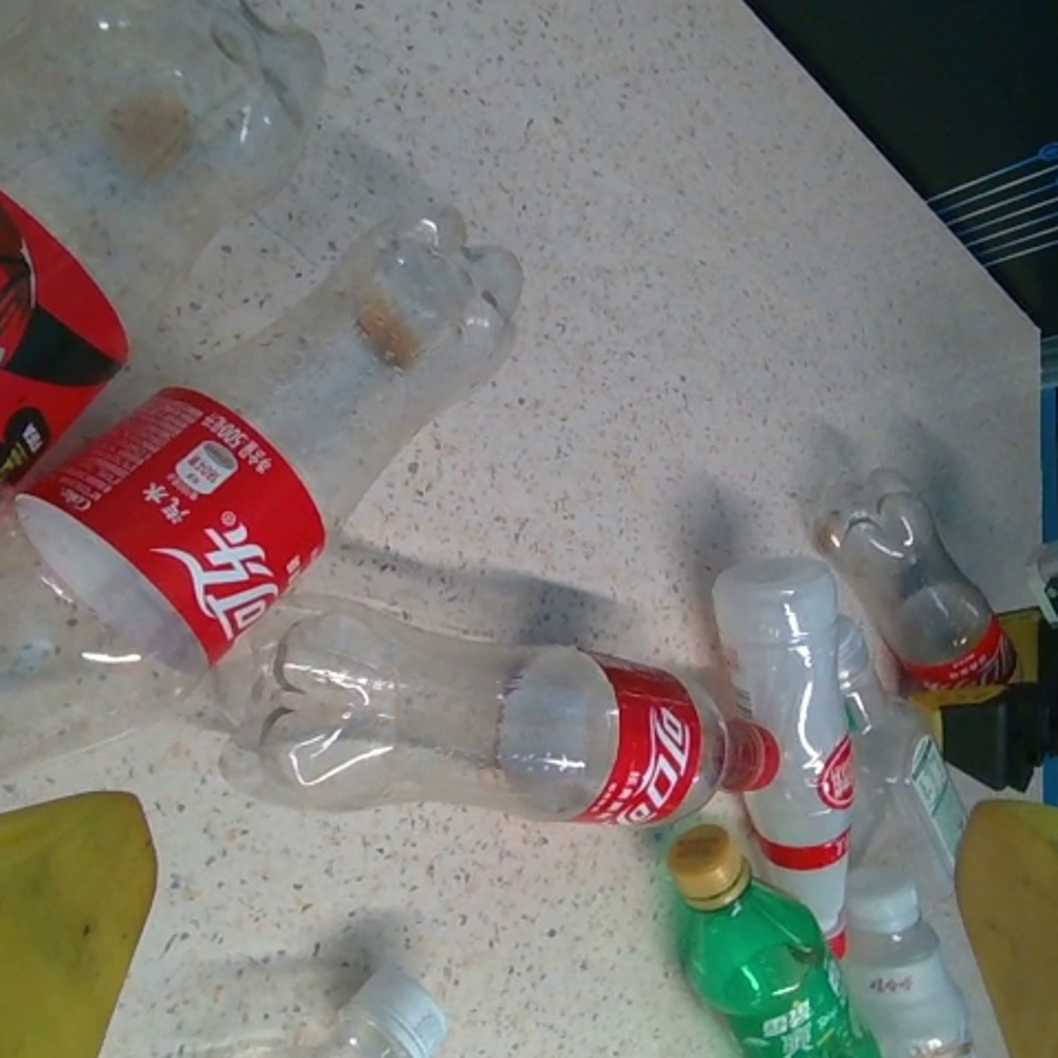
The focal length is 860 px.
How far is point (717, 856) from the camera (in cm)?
35.0
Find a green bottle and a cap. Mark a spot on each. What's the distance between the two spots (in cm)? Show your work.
Green bottle: pixel (757, 959), depth ≈ 35.2 cm
Cap: pixel (708, 869), depth ≈ 34.8 cm
Gap across the image ≈ 4.5 cm
Depth gap = 35.2 − 34.8 = 0.4 cm
Distance = √(gap across the image² + depth gap²) = √(4.5² + 0.4²) = 4.5 cm
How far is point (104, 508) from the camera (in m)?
0.194
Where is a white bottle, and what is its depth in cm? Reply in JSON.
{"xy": [904, 992], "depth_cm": 41.9}
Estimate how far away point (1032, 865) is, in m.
0.080
